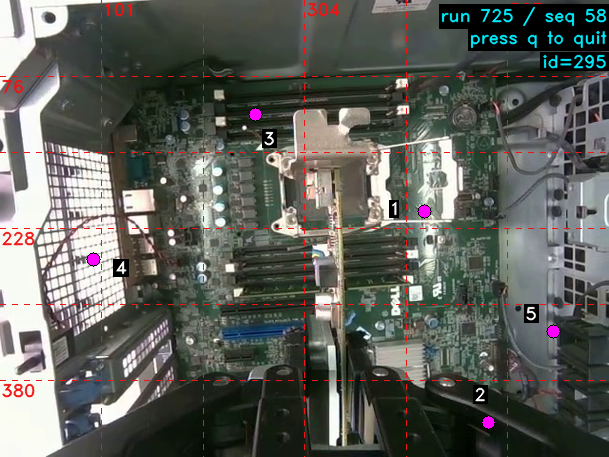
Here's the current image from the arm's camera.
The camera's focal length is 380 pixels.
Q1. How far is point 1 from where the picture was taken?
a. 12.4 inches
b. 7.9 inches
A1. a. 12.4 inches

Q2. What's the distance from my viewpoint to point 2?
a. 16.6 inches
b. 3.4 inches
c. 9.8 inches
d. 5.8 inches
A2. b. 3.4 inches

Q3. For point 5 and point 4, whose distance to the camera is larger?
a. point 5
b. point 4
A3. a. point 5

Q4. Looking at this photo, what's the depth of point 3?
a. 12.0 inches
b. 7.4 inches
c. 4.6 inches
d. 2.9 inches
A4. a. 12.0 inches

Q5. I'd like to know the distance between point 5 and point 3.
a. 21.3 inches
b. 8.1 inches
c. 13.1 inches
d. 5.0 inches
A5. c. 13.1 inches

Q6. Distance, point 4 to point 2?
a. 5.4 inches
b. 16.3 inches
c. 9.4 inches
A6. c. 9.4 inches

